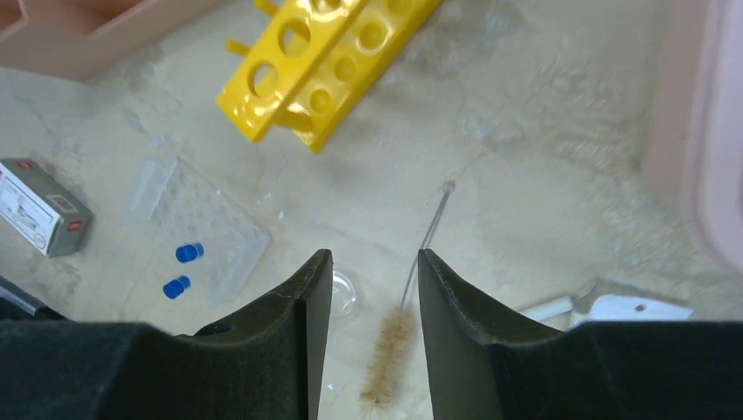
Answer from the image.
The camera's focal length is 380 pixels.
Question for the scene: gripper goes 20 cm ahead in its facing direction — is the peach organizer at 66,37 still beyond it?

Yes

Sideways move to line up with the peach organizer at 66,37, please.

Left by 269 mm

